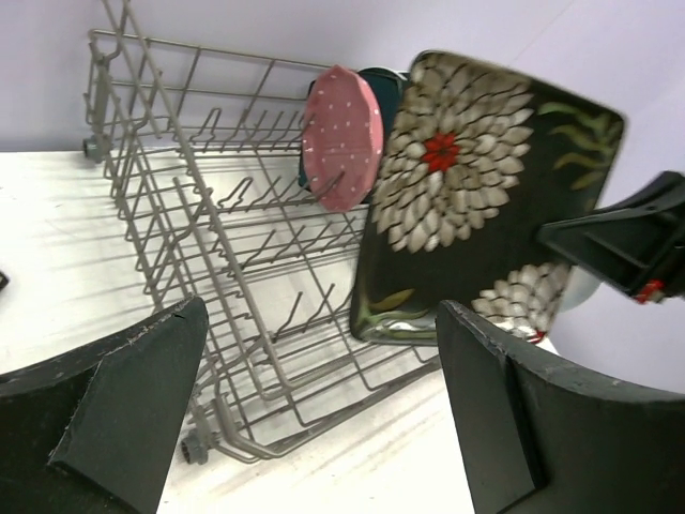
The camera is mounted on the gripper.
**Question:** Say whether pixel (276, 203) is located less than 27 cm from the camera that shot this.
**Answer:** Nope

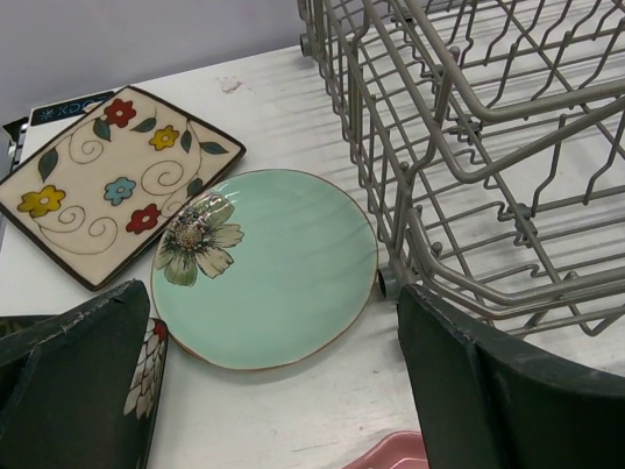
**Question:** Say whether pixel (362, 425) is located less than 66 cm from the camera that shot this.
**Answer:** Yep

